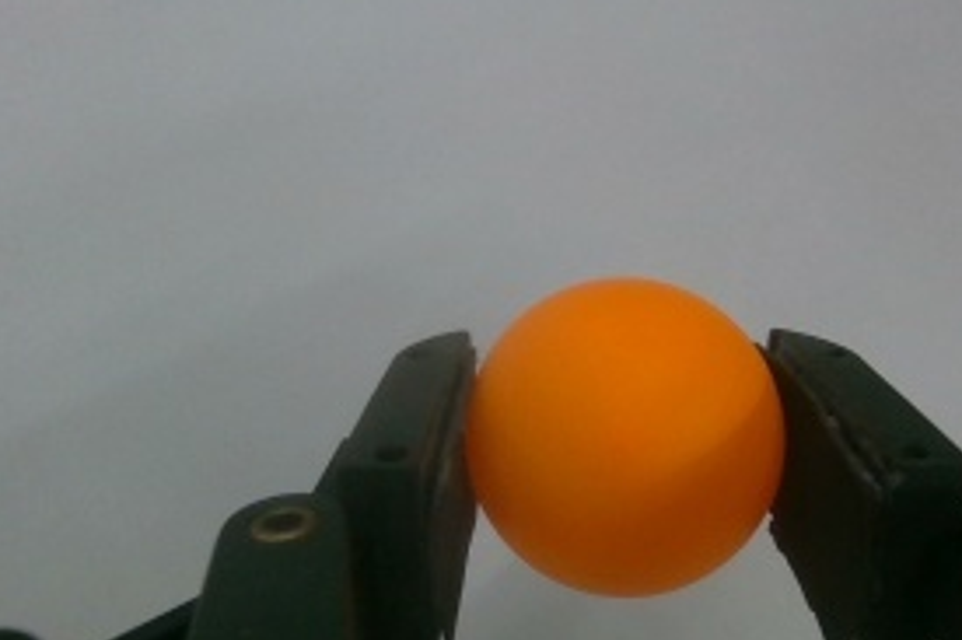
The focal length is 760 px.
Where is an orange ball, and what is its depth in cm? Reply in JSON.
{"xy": [624, 407], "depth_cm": 7.1}
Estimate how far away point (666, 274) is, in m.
0.232
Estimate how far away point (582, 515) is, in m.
0.077
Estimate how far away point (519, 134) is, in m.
0.243
